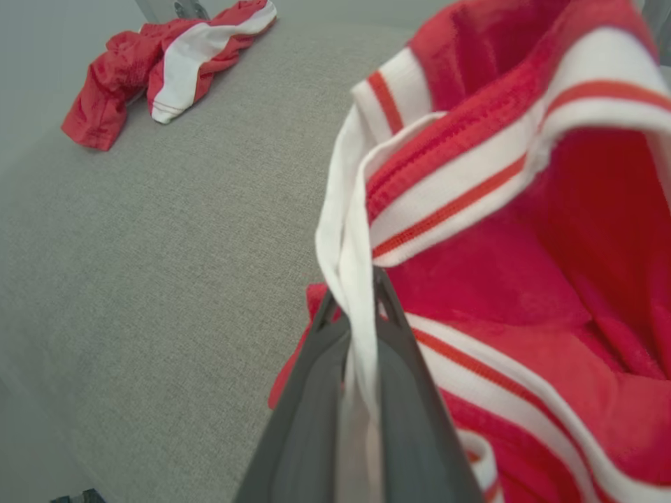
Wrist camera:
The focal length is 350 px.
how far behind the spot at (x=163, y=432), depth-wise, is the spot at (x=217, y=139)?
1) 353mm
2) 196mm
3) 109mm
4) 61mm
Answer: 3
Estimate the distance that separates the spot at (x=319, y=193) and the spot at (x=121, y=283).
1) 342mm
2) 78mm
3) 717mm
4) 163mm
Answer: 4
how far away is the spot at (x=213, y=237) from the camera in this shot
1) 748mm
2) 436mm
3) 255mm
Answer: 3
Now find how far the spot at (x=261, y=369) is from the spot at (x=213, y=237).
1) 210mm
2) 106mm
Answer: 2
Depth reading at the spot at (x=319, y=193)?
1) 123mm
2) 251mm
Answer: 2
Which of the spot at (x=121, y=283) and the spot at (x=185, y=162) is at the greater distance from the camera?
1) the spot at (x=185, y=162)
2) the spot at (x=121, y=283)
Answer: 1
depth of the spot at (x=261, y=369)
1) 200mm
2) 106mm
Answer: 1
